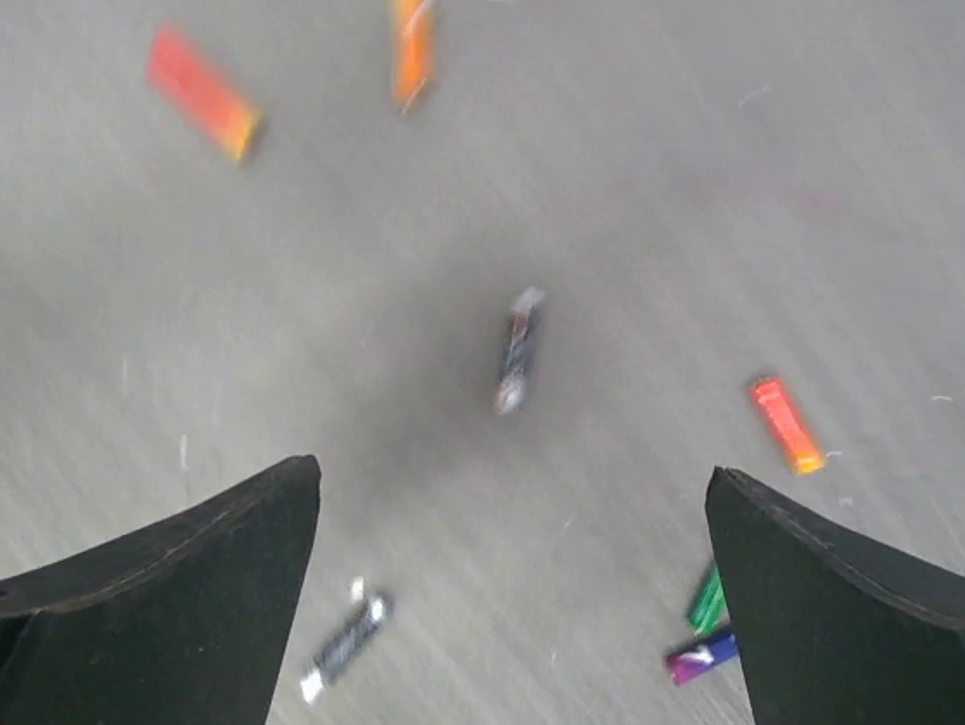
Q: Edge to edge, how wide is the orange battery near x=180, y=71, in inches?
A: About 0.7 inches
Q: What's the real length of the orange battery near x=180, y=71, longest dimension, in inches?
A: About 1.8 inches
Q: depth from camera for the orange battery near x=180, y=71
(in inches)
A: About 9.2 inches
